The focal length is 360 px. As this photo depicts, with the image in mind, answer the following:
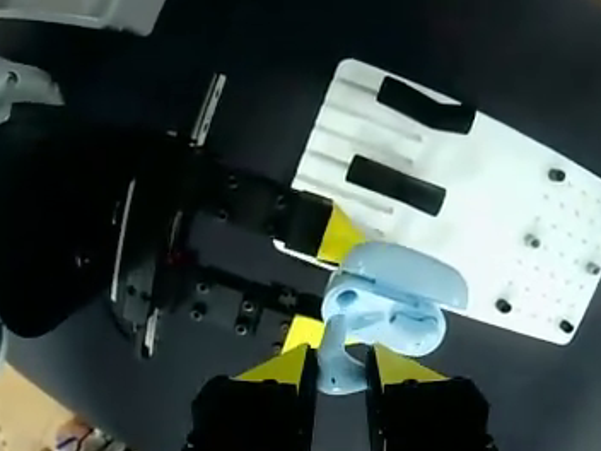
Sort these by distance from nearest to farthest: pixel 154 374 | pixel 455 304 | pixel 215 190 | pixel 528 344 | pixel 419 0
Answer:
pixel 455 304 < pixel 215 190 < pixel 419 0 < pixel 528 344 < pixel 154 374

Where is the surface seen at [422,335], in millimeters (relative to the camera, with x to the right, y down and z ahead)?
(45, 42, 127)

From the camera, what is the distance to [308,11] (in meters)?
0.257

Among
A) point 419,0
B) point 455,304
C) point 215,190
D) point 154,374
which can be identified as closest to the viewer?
point 455,304

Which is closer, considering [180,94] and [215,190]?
[215,190]

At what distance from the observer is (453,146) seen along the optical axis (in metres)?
0.255

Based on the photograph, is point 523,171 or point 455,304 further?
point 523,171

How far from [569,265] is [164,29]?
0.420 meters

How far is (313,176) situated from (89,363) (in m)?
0.328

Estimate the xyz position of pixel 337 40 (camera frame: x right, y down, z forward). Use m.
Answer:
(0.025, -0.146, 0.258)

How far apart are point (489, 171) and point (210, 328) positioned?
0.892ft

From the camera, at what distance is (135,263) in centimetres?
13.6

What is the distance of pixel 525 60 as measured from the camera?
239 mm

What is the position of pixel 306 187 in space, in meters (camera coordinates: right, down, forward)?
(0.004, -0.029, 0.274)

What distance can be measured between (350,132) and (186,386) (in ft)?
0.935

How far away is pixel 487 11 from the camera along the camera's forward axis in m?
0.237

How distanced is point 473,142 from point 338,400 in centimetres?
25.6

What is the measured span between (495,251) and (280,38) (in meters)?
0.247

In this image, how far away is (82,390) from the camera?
35.5 centimetres

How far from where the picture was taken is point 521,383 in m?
0.285

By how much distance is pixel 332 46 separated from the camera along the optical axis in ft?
0.853

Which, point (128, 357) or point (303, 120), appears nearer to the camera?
point (303, 120)

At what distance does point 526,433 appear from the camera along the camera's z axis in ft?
0.964
